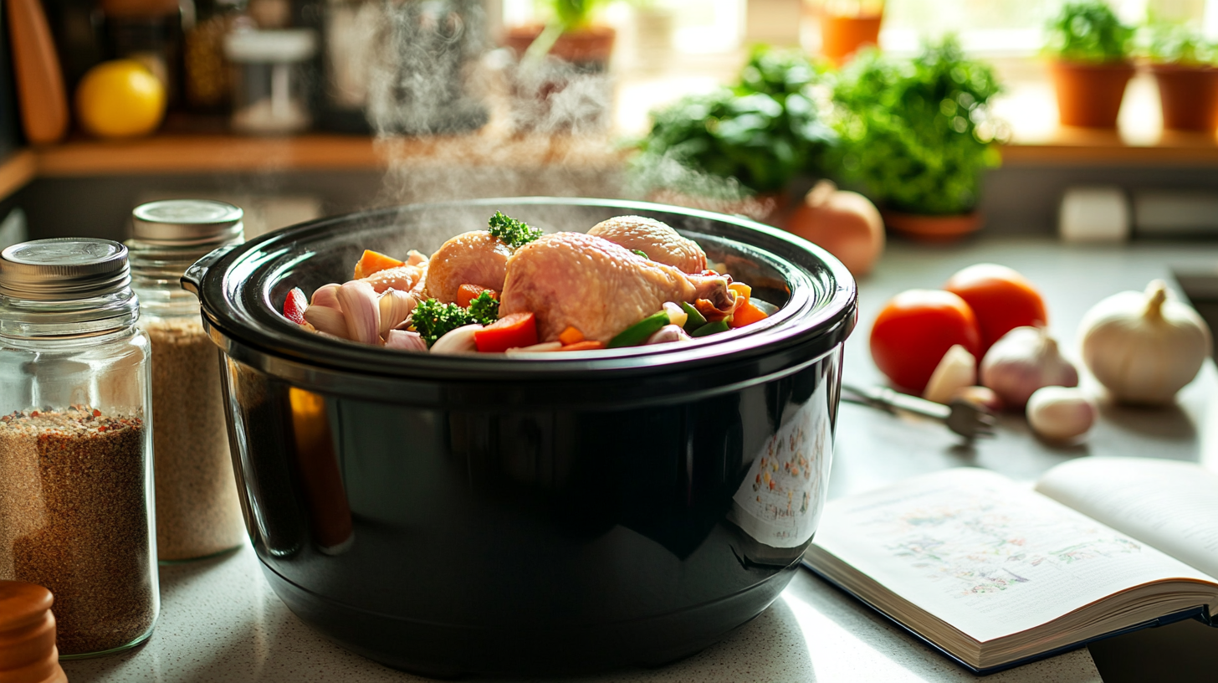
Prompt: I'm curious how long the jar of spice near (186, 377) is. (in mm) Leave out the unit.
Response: 168

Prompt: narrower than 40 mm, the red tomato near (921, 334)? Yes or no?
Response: No.

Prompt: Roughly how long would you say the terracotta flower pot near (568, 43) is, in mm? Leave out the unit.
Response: 102

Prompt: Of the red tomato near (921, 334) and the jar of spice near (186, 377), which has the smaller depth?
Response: jar of spice

